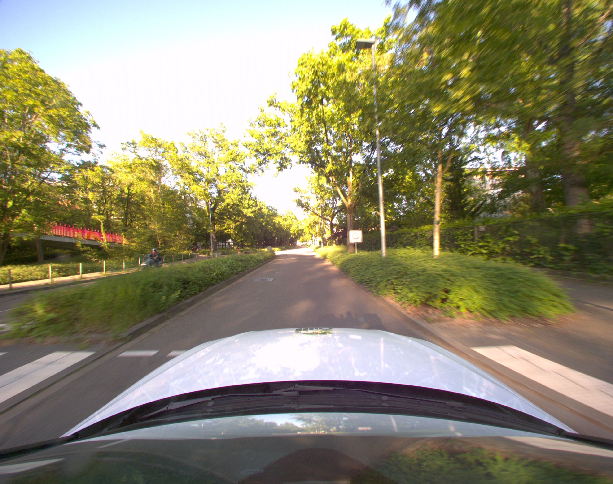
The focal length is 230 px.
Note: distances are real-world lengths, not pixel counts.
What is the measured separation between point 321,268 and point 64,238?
80.3 ft

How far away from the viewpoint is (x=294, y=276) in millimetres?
10620

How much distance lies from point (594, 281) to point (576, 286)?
61 cm

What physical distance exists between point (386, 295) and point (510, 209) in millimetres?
19227

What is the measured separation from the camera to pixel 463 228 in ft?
35.7

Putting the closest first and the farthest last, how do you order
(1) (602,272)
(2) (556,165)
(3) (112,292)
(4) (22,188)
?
(3) (112,292), (1) (602,272), (2) (556,165), (4) (22,188)

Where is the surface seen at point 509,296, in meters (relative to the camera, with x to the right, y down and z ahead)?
(3.67, 1.01, 4.24)

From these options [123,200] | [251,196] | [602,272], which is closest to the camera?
[602,272]

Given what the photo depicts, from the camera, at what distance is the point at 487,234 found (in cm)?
923

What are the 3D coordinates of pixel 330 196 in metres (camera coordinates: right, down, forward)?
(2.07, -4.69, 24.59)

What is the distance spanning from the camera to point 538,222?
7.51 meters

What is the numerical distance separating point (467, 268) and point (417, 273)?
40.6 inches

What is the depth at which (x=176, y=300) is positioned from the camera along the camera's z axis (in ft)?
17.2

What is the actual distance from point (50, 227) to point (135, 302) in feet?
52.2

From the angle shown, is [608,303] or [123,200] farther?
[123,200]

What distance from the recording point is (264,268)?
14981 millimetres

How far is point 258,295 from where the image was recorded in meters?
6.97

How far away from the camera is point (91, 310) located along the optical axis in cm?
399

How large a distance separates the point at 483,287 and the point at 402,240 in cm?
1338

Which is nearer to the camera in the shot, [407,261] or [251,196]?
[407,261]

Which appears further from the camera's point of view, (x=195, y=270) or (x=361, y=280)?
(x=361, y=280)

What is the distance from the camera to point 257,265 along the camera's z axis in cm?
1487

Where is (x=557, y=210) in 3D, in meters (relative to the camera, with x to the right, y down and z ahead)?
(7.58, -0.91, 7.04)
